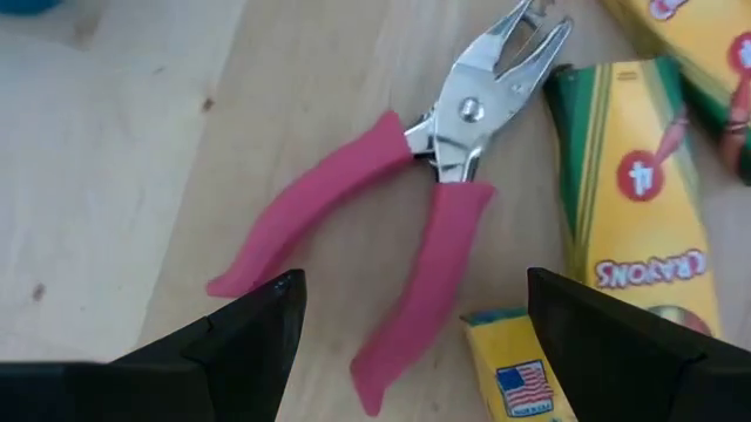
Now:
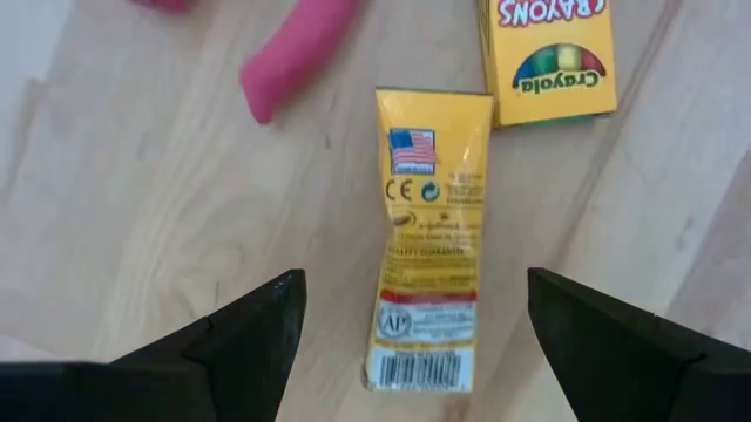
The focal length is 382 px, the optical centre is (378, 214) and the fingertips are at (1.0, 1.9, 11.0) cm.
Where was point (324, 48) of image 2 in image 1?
[438, 317]
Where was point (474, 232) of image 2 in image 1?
out of view
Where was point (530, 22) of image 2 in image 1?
[630, 284]
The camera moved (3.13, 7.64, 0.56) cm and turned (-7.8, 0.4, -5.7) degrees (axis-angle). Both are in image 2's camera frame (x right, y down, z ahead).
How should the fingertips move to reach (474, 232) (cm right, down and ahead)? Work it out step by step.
In image 1: out of view, so can't triangulate
Depth: about 12.3 cm
Right of the camera = (x - centre x) * depth / focal length = (474 - 378) * 12.3 / 382 = 3.1 cm
Down from the camera = (y - centre y) * depth / focal length = (232 - 214) * 12.3 / 382 = 0.6 cm
Offset = (right, down, depth) - fingertips = (3.1, 0.6, 12.3) - (1.0, 1.9, 11.0) = (2.1, -1.3, 1.3) cm
Would closing now pinch that exact spot? no
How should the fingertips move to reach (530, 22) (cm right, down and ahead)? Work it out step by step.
In image 1: (630, 284)
Lens distortion: small
With the camera's turn undone = (630, 284) rotated by (7.8, -0.4, 5.7) degrees = (616, 255)
Parallax in y = 255 - 22 = 233 px
Pixels from centre = 255 - 214 = 41 px
Depth = (focal length * move down - pixels from centre * move ahead) / parallax = (382 * 7.64 - 41 * 0.56) / 233 = (2918.48 - 22.96) / 233 = 2895.52 / 233 = 12.4 cm
Right of the camera = (x - centre x) * depth / focal length = (530 - 378) * 12.4 / 382 = 4.9 cm
Down from the camera = (y - centre y) * depth / focal length = (22 - 214) * 12.4 / 382 = -6.2 cm
Offset = (right, down, depth) - fingertips = (4.9, -6.2, 12.4) - (1.0, 1.9, 11.0) = (3.9, -8.1, 1.4) cm
Would closing now pinch that exact spot? no
